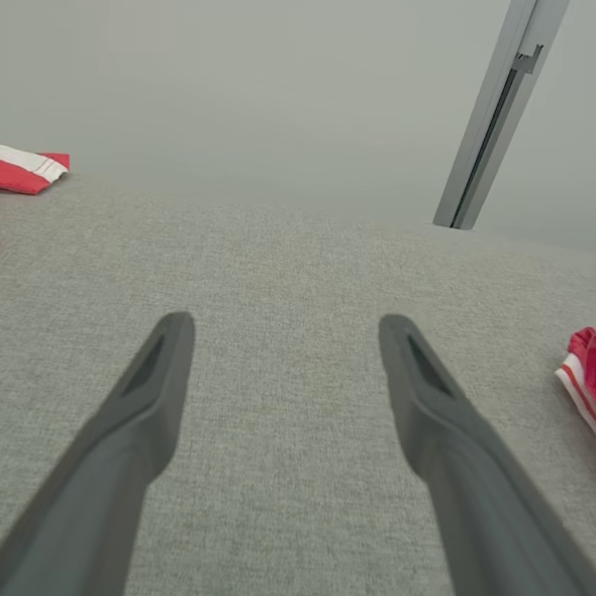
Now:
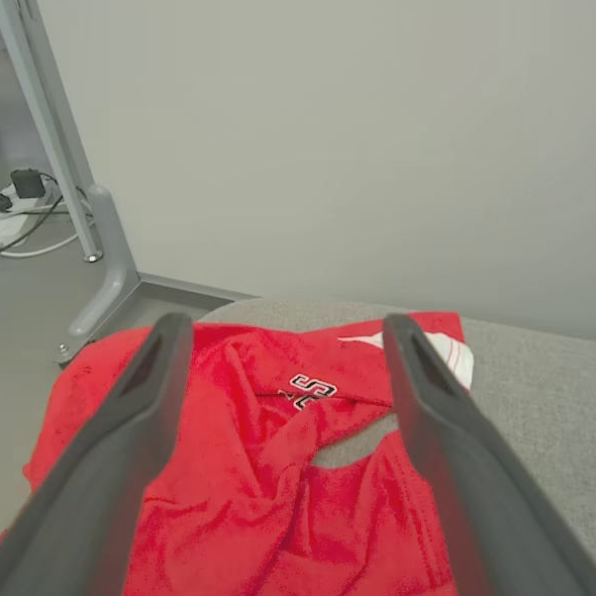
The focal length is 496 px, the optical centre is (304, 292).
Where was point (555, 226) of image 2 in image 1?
[215, 154]
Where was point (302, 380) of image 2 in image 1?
out of view
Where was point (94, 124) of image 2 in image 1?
out of view
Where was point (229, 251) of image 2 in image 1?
out of view
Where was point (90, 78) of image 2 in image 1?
out of view
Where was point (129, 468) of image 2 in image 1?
on the gripper
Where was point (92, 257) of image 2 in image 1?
out of view
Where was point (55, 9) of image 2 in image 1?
out of view
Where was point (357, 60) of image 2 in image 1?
out of view
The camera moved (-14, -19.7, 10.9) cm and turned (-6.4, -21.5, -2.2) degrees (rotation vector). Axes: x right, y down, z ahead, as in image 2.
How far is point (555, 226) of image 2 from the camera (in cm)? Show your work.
Same point in image 1: (215, 154)
Lens distortion: small
Without the rotation = (215, 154) rotated by (6.4, 21.5, 2.2) degrees = (411, 91)
Shift in x = 411 - 555 = -144 px
Pixels from centre = 411 - 304 = 107 px
Depth = (focal length * move right - pixels from centre * move ahead) / shift = (496 * (-14) - 107 * 10.9) / (-144) = (-6944 - 1166.3) / (-144) = -8110.3 / (-144) = 56.3 cm
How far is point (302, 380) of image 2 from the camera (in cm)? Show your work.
Same point in image 1: out of view, so can't triangulate
Estimated depth: about 30.4 cm
